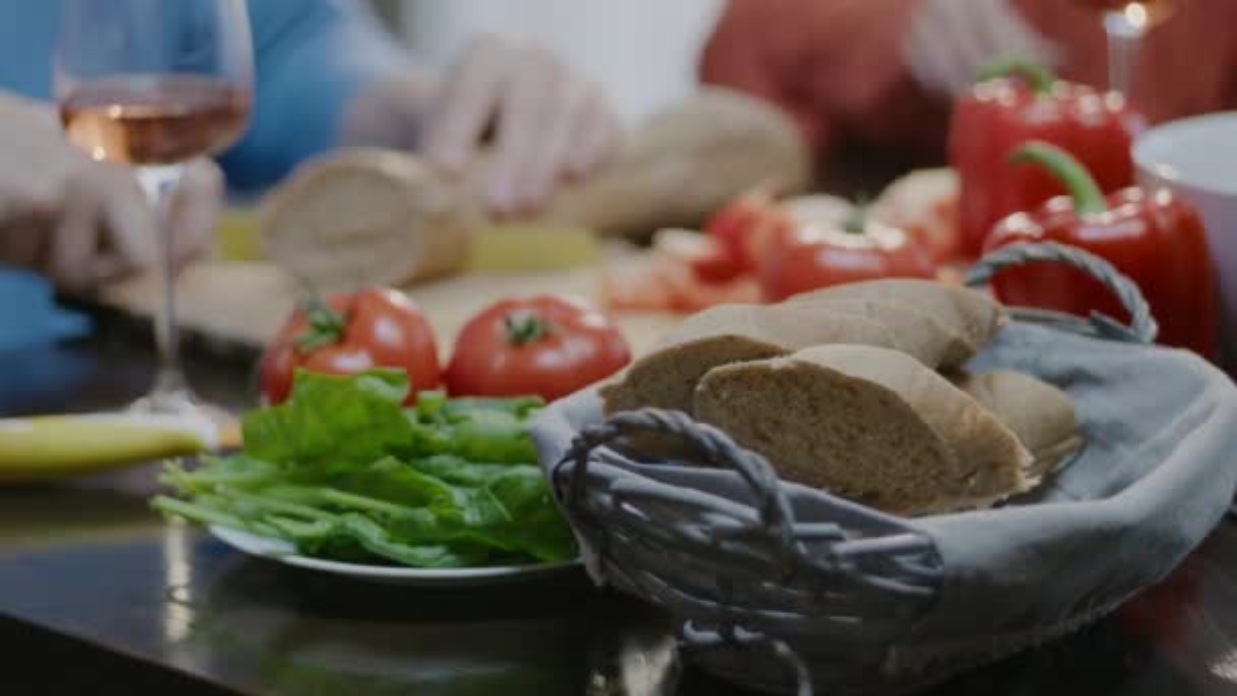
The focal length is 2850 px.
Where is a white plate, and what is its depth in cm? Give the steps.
Pixel: (385, 570)
Edge pixels: (210, 530), (580, 566)
Size in pixels = √((580 − 210)² + (566 − 530)²) = 372 px
Actual size ≈ 13.4 cm
Depth = focal length × actual size ÷ size in pixels = 2850 × 13.4 ÷ 372 = 102.7 cm
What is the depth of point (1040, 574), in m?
0.907
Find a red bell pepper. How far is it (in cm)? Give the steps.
Pixel: (1120, 241)
Edge pixels: (1010, 216), (1213, 300)
Size in pixels = √((1213 − 1010)² + (300 − 216)²) = 220 px
Actual size ≈ 9.4 cm
Depth = focal length × actual size ÷ size in pixels = 2850 × 9.4 ÷ 220 = 121.8 cm
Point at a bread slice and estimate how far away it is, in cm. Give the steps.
Pixel: (865, 428)
Edge pixels: (698, 387), (1024, 469)
Size in pixels = √((1024 − 698)² + (469 − 387)²) = 336 px
Actual size ≈ 11.2 cm
Depth = focal length × actual size ÷ size in pixels = 2850 × 11.2 ÷ 336 = 95.0 cm
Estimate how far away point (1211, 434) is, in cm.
96.5
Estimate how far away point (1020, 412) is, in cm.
102.0
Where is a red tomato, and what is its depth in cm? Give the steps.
Pixel: (534, 349)
Edge pixels: (448, 365), (625, 340)
Size in pixels = √((625 − 448)² + (365 − 340)²) = 179 px
Actual size ≈ 7.7 cm
Depth = focal length × actual size ÷ size in pixels = 2850 × 7.7 ÷ 179 = 122.6 cm
